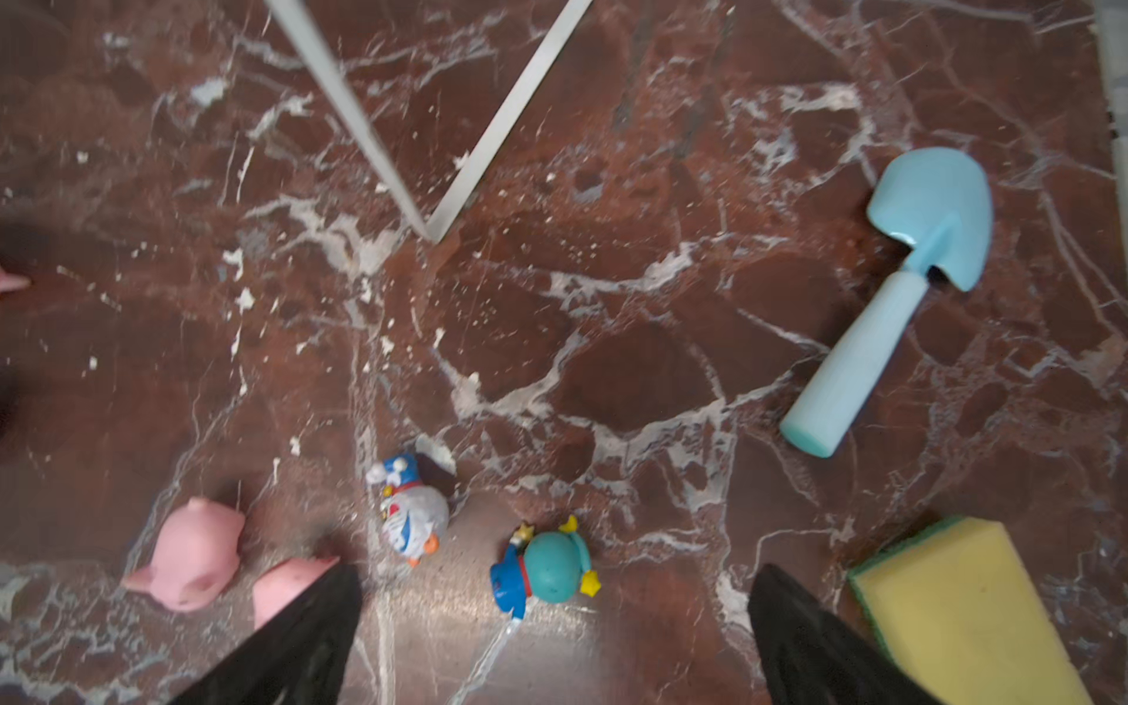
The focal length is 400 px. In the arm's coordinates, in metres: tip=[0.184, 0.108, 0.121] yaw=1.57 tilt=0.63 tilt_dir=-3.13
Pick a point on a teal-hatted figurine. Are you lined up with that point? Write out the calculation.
Teal-hatted figurine: pixel (553, 567)
Going straight down, the gripper lands at: (548, 494)
Gap right in the picture ≈ 0.002 m
Gap up in the picture ≈ -0.026 m
Picture right, in the arm's axes = (cos(yaw), sin(yaw)) = (cos(1.57), sin(1.57)) = (0.001, 1.000)
Picture up, in the arm's axes = (-sin(yaw), cos(yaw)) = (-1.000, 0.001)
Move = gap right · picture right + gap up · picture up = 0.002 · (0.001, 1.000) + (-0.026) · (-1.000, 0.001) = (0.026, 0.002) m
Goal = tip + move = (0.184, 0.108) + (0.026, 0.002) = (0.210, 0.110) m
Length of the move = √(0.026² + 0.002²) = 0.026 m
Lined up (within 0.02 m)? 0.026 ≥ 0.02, so no
